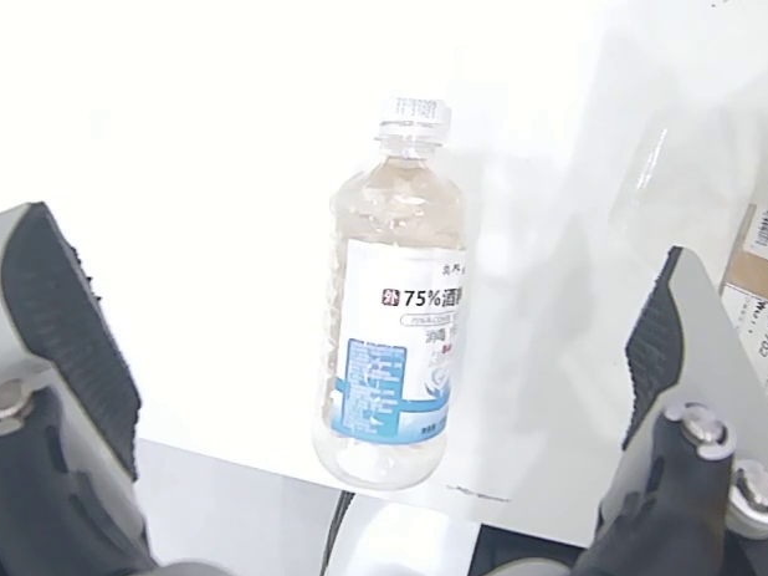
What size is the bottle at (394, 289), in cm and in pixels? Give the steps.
Real span ≈ 17.8 cm
Edge pixels: (379, 489), (409, 98)
Apparent span = √((409 - 379)² + (489 - 98)²) = 392 px
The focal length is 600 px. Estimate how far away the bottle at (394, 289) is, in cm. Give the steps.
Depth = focal length × real span / apparent span = 600 × 17.8 / 392 = 27.2 cm
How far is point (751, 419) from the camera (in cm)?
9.6
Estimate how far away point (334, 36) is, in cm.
30.0
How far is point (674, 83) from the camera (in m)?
0.294
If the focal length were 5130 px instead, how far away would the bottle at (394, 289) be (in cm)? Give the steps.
Depth = focal length × real span / apparent span = 5130 × 17.8 / 392 = 232.9 cm
